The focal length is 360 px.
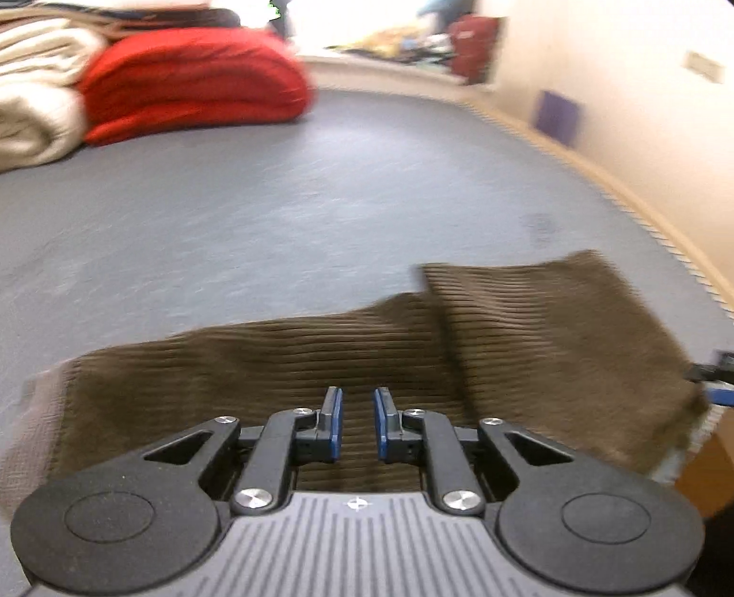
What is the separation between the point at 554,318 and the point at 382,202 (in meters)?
0.314

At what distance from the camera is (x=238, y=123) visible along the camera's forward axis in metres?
0.759

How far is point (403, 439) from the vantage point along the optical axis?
0.094 metres

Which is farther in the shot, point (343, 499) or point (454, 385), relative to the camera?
point (454, 385)

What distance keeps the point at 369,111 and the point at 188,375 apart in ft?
3.478

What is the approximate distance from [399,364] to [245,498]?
0.230 m

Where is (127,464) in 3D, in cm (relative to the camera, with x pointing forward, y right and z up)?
(6.2, -5.5, -3.8)

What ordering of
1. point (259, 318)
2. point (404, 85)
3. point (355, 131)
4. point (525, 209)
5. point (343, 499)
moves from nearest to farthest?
point (343, 499), point (259, 318), point (525, 209), point (355, 131), point (404, 85)

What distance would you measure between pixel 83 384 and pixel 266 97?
76.1 cm

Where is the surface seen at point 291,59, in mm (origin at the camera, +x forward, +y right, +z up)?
(719, -181, 581)

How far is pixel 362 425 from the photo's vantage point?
24.6 cm

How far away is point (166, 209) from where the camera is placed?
17.23 inches

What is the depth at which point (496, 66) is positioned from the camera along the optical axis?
1388 mm

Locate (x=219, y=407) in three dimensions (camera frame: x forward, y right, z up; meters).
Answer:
(0.236, -0.107, -0.078)

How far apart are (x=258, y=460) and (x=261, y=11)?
1.111m

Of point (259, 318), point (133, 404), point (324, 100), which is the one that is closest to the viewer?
point (133, 404)

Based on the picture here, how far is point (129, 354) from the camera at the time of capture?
23.9cm

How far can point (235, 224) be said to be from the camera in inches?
17.03

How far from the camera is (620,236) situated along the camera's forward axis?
69.1 centimetres

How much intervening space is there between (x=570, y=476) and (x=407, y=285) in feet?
1.097

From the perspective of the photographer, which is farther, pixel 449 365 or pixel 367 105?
pixel 367 105

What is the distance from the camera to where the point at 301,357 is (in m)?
0.273

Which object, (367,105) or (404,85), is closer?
(367,105)
